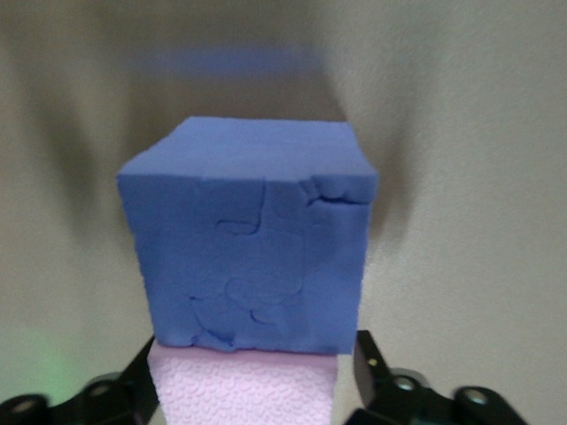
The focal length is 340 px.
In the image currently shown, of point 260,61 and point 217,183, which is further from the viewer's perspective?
point 260,61

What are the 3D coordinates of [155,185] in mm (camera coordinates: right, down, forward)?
(-32, -7, 85)

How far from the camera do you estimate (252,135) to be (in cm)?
11.2

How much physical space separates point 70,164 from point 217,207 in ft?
0.33

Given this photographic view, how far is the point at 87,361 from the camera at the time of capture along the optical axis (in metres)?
0.20

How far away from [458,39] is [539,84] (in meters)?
0.03

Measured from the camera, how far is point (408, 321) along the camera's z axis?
6.87 inches

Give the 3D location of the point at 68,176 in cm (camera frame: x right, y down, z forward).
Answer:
(-9.6, -1.6, 15.0)

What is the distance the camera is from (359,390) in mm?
136

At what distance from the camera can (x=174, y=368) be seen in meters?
0.11

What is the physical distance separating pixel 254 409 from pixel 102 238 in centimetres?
10.7

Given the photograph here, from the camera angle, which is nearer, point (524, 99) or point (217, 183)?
point (217, 183)

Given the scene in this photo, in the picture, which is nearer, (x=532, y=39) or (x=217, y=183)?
(x=217, y=183)

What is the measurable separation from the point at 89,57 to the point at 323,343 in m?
0.13

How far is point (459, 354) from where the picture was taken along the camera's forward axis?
18.3 centimetres

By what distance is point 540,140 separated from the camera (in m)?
0.13

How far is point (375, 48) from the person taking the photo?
0.12 m

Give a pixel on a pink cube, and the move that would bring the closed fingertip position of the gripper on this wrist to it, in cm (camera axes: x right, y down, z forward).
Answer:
(245,389), offset (-0.2, -0.3, -5.3)
